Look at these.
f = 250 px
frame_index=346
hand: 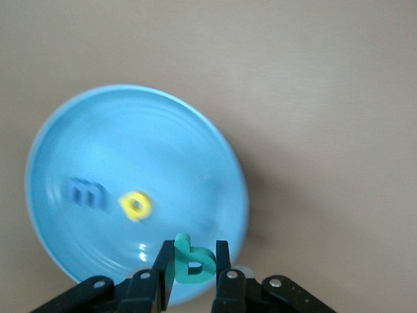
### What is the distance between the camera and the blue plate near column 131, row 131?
It's roughly 226 millimetres from the lens.

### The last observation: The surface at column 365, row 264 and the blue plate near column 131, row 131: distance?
~241 millimetres

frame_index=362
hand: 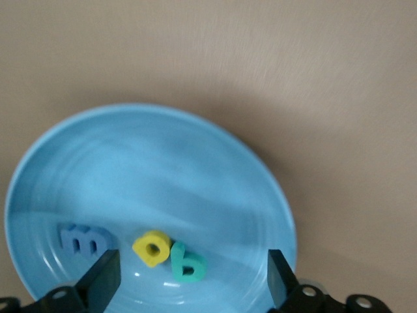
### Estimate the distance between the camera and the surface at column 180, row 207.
About 180 millimetres from the camera.

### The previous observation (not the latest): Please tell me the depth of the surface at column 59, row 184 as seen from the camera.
Close to 239 millimetres.

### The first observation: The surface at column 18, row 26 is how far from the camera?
The surface at column 18, row 26 sits about 233 millimetres away.

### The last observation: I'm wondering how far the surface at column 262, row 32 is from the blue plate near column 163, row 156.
About 100 millimetres, straight-line.

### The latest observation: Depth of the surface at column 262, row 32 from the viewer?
About 152 millimetres from the camera.

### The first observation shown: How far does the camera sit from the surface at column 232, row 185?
That's 213 millimetres.

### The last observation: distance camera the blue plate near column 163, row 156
Around 170 millimetres.

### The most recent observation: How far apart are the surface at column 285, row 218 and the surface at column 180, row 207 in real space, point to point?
I get 72 millimetres.

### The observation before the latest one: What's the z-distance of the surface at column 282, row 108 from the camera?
Close to 213 millimetres.

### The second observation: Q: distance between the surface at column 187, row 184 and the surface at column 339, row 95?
Looks like 114 millimetres.

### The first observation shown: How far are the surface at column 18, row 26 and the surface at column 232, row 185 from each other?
It's about 245 millimetres.

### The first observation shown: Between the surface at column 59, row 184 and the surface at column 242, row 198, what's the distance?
~174 millimetres

